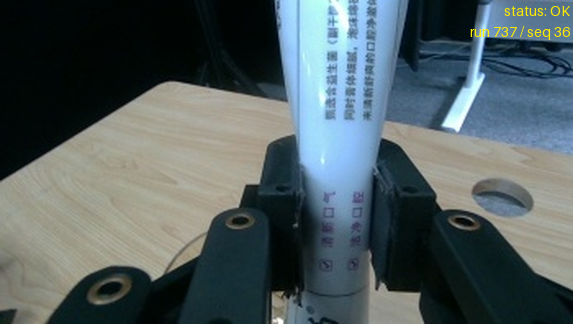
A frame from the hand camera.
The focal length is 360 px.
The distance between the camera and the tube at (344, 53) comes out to 7cm.
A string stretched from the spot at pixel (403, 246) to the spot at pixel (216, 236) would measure 4cm.
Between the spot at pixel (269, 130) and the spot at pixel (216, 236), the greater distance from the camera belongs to the spot at pixel (269, 130).
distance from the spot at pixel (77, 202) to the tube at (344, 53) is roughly 43cm
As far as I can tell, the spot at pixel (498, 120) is 139cm from the camera.
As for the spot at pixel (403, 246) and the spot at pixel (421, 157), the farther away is the spot at pixel (421, 157).
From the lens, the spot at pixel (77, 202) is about 42cm away.
